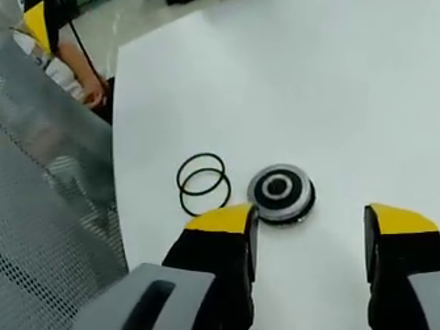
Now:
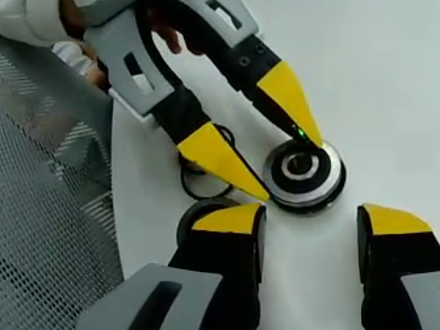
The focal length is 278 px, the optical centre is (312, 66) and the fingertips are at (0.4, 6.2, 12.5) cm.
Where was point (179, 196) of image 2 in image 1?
[177, 212]
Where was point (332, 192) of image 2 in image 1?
[303, 209]
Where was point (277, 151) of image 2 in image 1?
[259, 175]
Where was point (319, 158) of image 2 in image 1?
[293, 181]
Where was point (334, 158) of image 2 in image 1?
[305, 181]
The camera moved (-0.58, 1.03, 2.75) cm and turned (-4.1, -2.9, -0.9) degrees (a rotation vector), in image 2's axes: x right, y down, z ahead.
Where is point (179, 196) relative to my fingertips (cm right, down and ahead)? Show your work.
In image 1: (177, 212)
Lens distortion: too large to triangulate
Depth by eye ≈ 14.7 cm
Right of the camera ≈ -8.4 cm
Down from the camera ≈ 8.2 cm
From the fingertips = (right, down, depth) − fingertips = (-8.4, 8.2, 14.7) − (0.4, 6.2, 12.5) = (-8.8, 2.0, 2.2) cm
Is that point where the fingertips would close? no
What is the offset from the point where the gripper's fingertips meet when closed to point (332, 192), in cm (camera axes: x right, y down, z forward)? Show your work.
In image 1: (303, 209)
Lens distortion: too large to triangulate
Depth by eye ≈ 12.4 cm
Right of the camera ≈ 0.9 cm
Down from the camera ≈ 6.0 cm
From the fingertips = (right, down, depth) − fingertips = (0.9, 6.0, 12.4) − (0.4, 6.2, 12.5) = (0.5, -0.2, -0.1) cm
Is that point where the fingertips would close? yes
